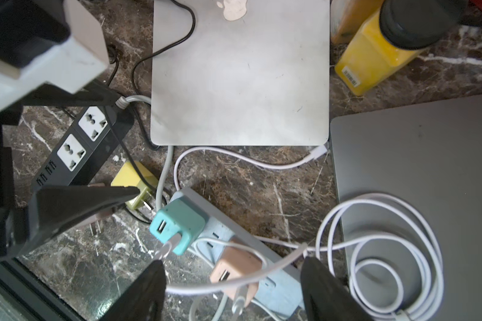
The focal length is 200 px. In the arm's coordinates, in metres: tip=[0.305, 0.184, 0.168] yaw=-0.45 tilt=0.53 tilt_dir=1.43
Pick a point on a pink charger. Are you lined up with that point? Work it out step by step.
Pink charger: pixel (237, 271)
Going straight down, the gripper lands at: (257, 204)
Error right in the picture ~ -0.012 m
Error up in the picture ~ -0.040 m
Picture right, in the arm's axes = (cos(yaw), sin(yaw)) = (cos(-0.45), sin(-0.45)) = (0.900, -0.435)
Picture up, in the arm's axes = (-sin(yaw), cos(yaw)) = (0.435, 0.900)
Move = error right * picture right + error up * picture up = -0.012 * (0.900, -0.435) + (-0.040) * (0.435, 0.900) = (-0.028, -0.031) m
Goal = tip + move = (0.305, 0.184) + (-0.028, -0.031) = (0.277, 0.153) m
Distance to move = sqrt((-0.028)**2 + (-0.031)**2) = 0.042 m
Lined up (within 0.02 m)? 0.042 >= 0.02, so no
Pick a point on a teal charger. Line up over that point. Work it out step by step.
Teal charger: pixel (177, 224)
Going straight down, the gripper lands at: (257, 204)
Error right in the picture ~ -0.066 m
Error up in the picture ~ -0.005 m
Picture right, in the arm's axes = (cos(yaw), sin(yaw)) = (cos(-0.45), sin(-0.45)) = (0.900, -0.435)
Picture up, in the arm's axes = (-sin(yaw), cos(yaw)) = (0.435, 0.900)
Move = error right * picture right + error up * picture up = -0.066 * (0.900, -0.435) + (-0.005) * (0.435, 0.900) = (-0.062, 0.024) m
Goal = tip + move = (0.305, 0.184) + (-0.062, 0.024) = (0.243, 0.208) m
Distance to move = sqrt((-0.062)**2 + 0.024**2) = 0.066 m
Lined up before the move (within 0.02 m)? 0.066 >= 0.02, so no
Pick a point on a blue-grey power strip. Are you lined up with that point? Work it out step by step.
Blue-grey power strip: pixel (278, 288)
Going straight down, the gripper lands at: (257, 204)
Error right in the picture ~ 0.024 m
Error up in the picture ~ -0.076 m
Picture right, in the arm's axes = (cos(yaw), sin(yaw)) = (cos(-0.45), sin(-0.45)) = (0.900, -0.435)
Picture up, in the arm's axes = (-sin(yaw), cos(yaw)) = (0.435, 0.900)
Move = error right * picture right + error up * picture up = 0.024 * (0.900, -0.435) + (-0.076) * (0.435, 0.900) = (-0.011, -0.079) m
Goal = tip + move = (0.305, 0.184) + (-0.011, -0.079) = (0.294, 0.105) m
Distance to move = sqrt((-0.011)**2 + (-0.079)**2) = 0.080 m
Lined up (within 0.02 m)? 0.080 >= 0.02, so no
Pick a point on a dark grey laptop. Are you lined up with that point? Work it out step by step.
Dark grey laptop: pixel (432, 162)
Going straight down, the gripper lands at: (257, 204)
Error right in the picture ~ 0.176 m
Error up in the picture ~ 0.050 m
Picture right, in the arm's axes = (cos(yaw), sin(yaw)) = (cos(-0.45), sin(-0.45)) = (0.900, -0.435)
Picture up, in the arm's axes = (-sin(yaw), cos(yaw)) = (0.435, 0.900)
Move = error right * picture right + error up * picture up = 0.176 * (0.900, -0.435) + 0.050 * (0.435, 0.900) = (0.180, -0.032) m
Goal = tip + move = (0.305, 0.184) + (0.180, -0.032) = (0.485, 0.152) m
Distance to move = sqrt(0.180**2 + (-0.032)**2) = 0.183 m
Lined up (within 0.02 m)? 0.183 >= 0.02, so no
